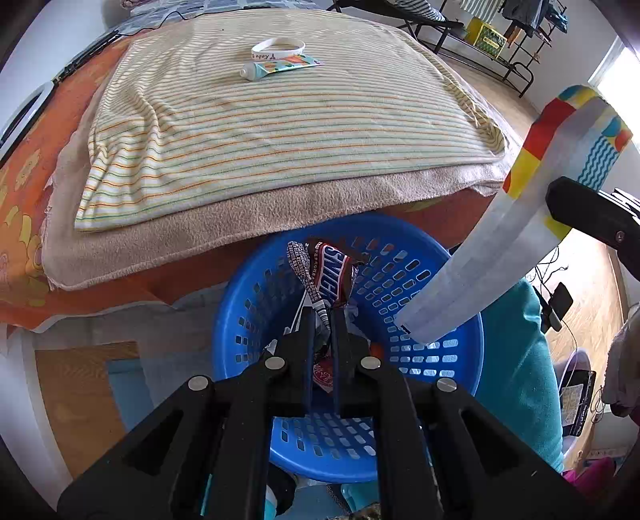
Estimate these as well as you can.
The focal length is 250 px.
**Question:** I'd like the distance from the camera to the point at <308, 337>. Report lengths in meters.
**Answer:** It's 0.09 meters away.

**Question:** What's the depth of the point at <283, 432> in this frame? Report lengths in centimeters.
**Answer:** It's 18 centimeters away.

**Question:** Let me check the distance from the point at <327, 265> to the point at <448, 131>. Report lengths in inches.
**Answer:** That's roughly 9 inches.

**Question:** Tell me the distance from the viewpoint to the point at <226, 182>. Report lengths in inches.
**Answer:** Around 6 inches.

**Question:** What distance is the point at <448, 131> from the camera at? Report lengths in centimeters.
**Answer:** It's about 23 centimeters away.

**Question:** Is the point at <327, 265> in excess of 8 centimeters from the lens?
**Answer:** yes

